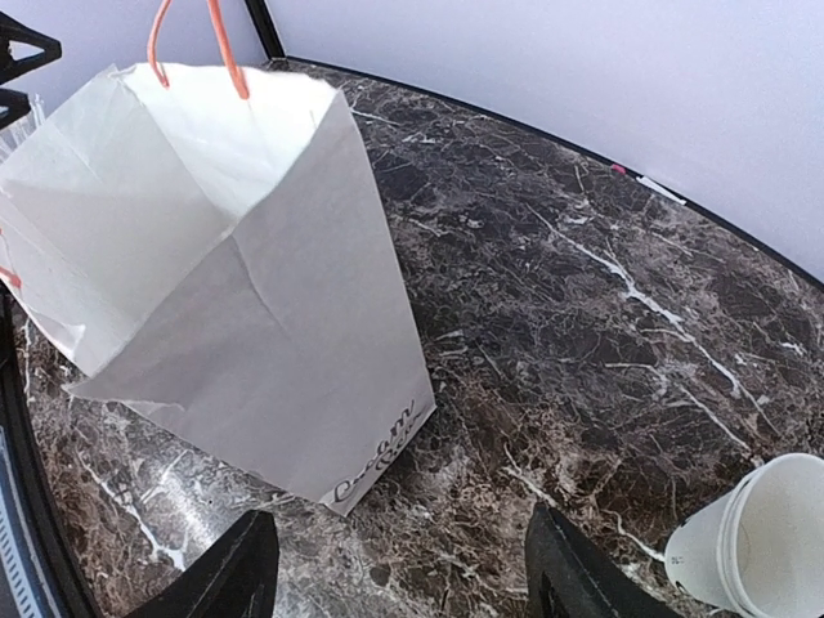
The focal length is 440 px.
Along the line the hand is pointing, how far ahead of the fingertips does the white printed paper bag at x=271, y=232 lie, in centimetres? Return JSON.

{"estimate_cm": 5.4}

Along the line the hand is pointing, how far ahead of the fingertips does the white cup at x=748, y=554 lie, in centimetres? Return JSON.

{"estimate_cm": 1.4}

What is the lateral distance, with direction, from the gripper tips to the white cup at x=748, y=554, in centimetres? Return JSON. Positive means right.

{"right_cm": 16.0}

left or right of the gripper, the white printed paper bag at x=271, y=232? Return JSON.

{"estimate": "left"}

